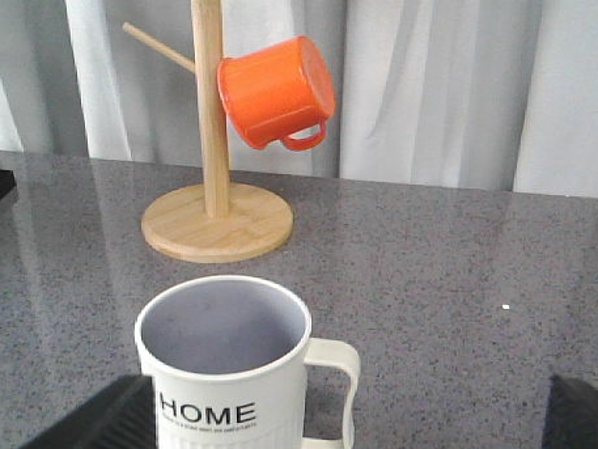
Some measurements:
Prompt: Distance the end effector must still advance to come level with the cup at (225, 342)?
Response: 227 millimeters

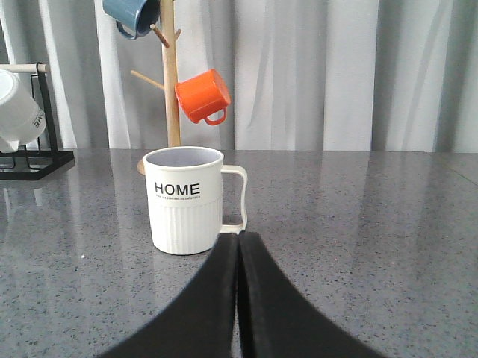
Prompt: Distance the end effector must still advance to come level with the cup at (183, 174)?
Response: 225 millimeters

